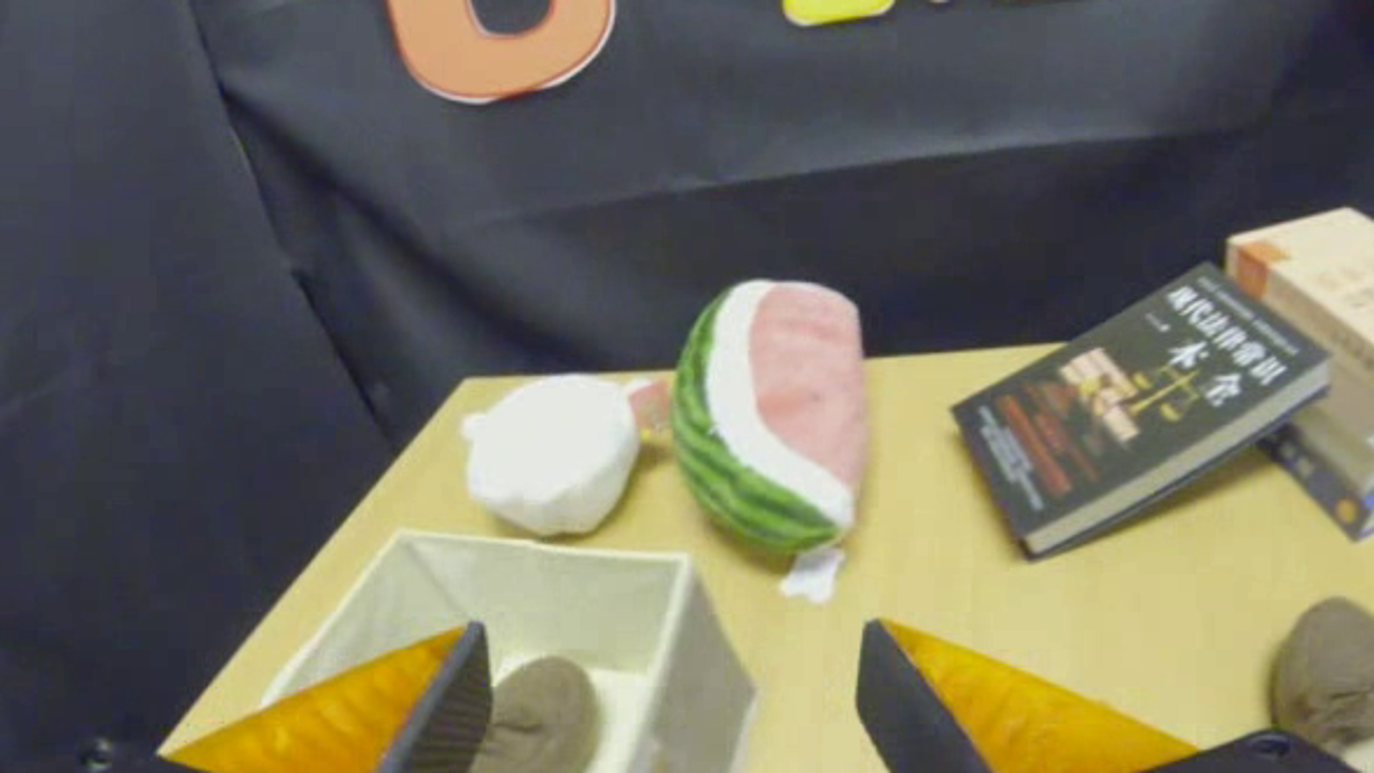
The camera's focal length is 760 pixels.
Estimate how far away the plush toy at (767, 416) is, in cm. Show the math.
Actual size ≈ 14.3 cm
Edge pixels: (671, 416), (865, 416)
Apparent size = 865 − 671 = 194 px
Distance from the camera = focal length × actual size / apparent size = 760 × 14.3 / 194 = 56.0 cm
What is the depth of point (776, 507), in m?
0.489
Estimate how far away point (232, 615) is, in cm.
82.5
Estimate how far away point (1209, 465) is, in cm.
41.7
